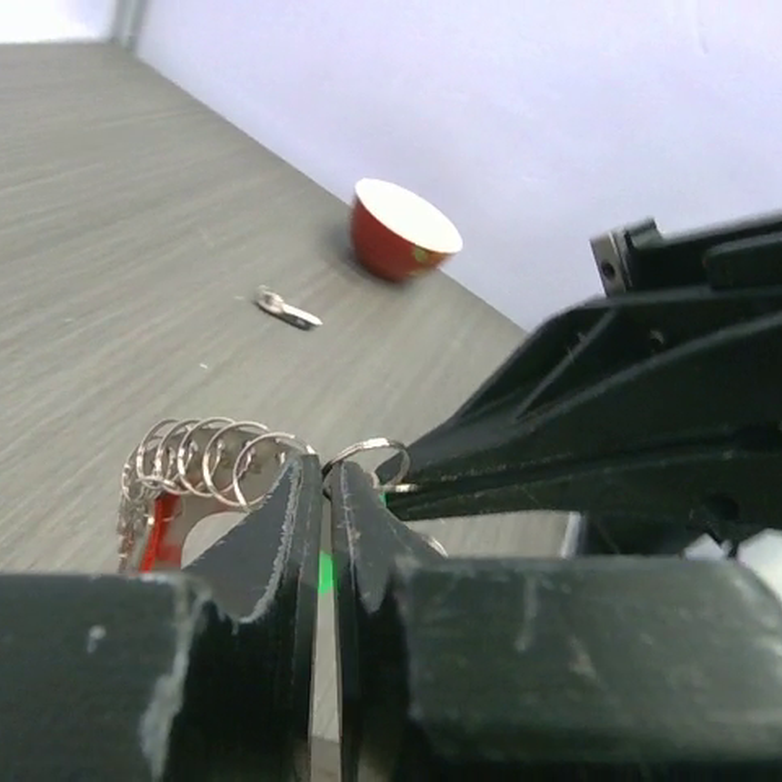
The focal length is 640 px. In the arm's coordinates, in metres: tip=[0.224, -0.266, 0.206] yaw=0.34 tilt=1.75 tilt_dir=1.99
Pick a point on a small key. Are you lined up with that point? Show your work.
Small key: at (269, 302)
Going straight down, the gripper lands at: (140, 769)
Error right in the picture ≈ 0.021 m
Error up in the picture ≈ 0.350 m
Picture right, in the arm's axes = (cos(yaw), sin(yaw)) = (cos(0.34), sin(0.34)) = (0.943, 0.333)
Picture up, in the arm's axes = (-sin(yaw), cos(yaw)) = (-0.333, 0.943)
Move = error right × picture right + error up × picture up = 0.021 × (0.943, 0.333) + 0.350 × (-0.333, 0.943) = (-0.097, 0.337) m
Target = tip + move = (0.224, -0.266) + (-0.097, 0.337) = (0.127, 0.071) m
Length of the move = √((-0.097)² + 0.337²) = 0.351 m
Lined up (within 0.02 m)? 0.351 ≥ 0.02, so no
